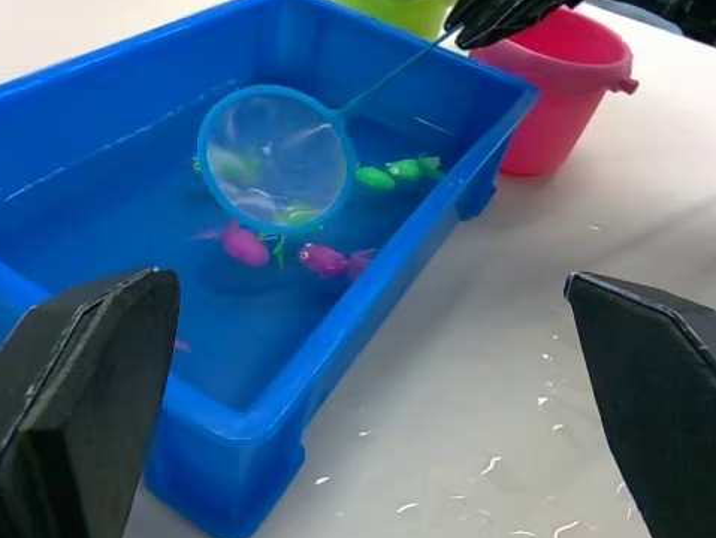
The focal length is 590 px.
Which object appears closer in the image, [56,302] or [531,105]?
[56,302]

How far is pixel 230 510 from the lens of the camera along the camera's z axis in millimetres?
206

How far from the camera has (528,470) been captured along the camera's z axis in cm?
25.9

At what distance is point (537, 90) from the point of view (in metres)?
0.34

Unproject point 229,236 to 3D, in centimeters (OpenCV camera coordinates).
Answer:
(-6.3, -1.6, 28.6)

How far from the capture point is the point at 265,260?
0.944 ft

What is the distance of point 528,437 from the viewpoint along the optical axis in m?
0.27

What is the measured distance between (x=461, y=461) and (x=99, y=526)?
0.690 ft

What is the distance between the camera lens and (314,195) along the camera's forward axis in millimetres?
291

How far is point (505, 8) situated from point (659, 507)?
0.28 metres

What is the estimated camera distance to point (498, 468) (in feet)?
0.84

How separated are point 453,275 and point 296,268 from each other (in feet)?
0.30

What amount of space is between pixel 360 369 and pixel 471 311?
7.7 centimetres

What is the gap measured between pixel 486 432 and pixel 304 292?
0.11m

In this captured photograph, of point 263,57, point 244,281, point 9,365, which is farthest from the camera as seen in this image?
point 263,57

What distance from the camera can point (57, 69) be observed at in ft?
0.88

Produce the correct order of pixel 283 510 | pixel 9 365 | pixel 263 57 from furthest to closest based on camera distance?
1. pixel 263 57
2. pixel 283 510
3. pixel 9 365

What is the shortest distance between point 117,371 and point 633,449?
7.0 cm

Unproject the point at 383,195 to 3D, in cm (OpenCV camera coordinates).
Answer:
(1.5, -4.6, 36.4)

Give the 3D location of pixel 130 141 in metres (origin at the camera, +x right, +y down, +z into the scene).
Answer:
(-0.123, -0.069, 0.312)

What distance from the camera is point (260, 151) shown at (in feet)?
0.96

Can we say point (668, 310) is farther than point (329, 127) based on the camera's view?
No

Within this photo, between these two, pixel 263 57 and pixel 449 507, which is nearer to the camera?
pixel 449 507
